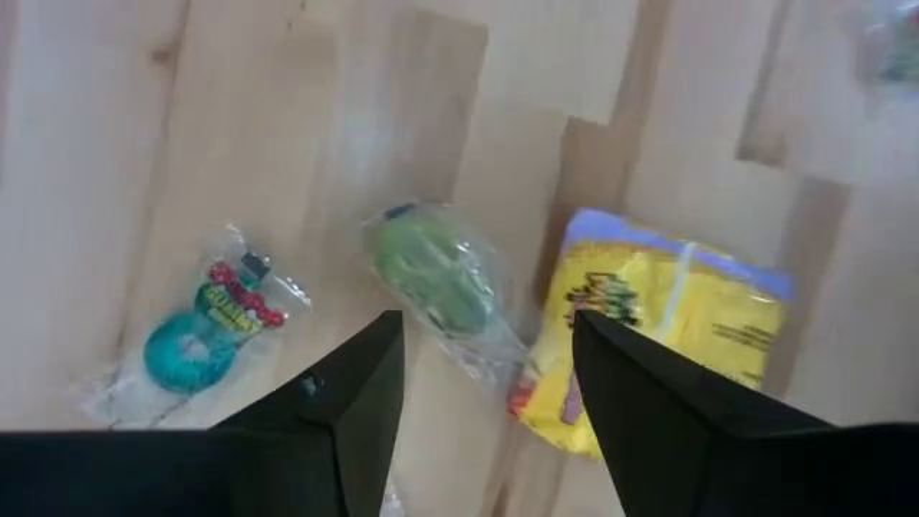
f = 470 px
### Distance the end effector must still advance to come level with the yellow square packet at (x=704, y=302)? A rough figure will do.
Approx. 0.04 meters.

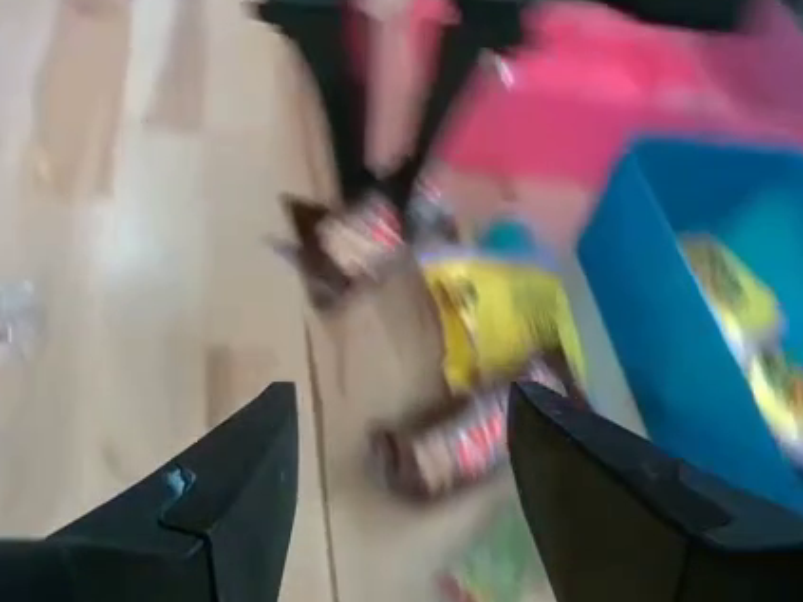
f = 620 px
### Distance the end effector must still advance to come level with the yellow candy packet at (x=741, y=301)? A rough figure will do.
Approx. 0.21 meters.

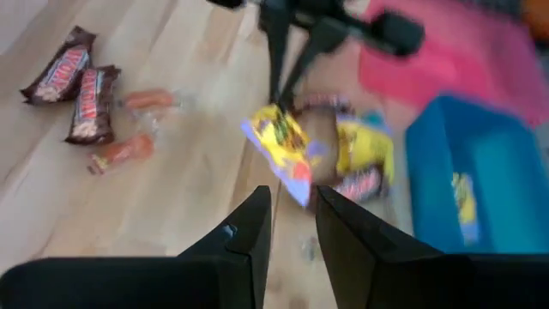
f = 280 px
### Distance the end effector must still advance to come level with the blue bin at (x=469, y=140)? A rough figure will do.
Approx. 0.27 meters.

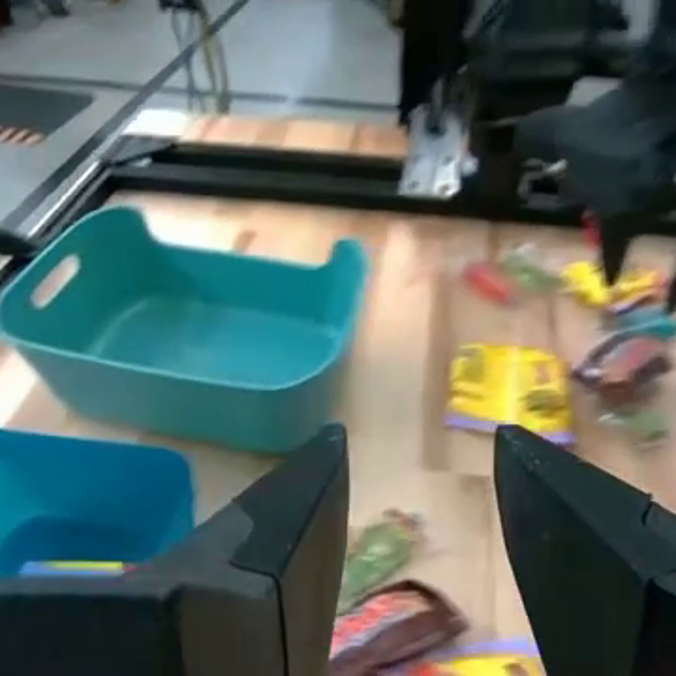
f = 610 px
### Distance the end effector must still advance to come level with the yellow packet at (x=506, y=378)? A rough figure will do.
Approx. 0.28 meters.

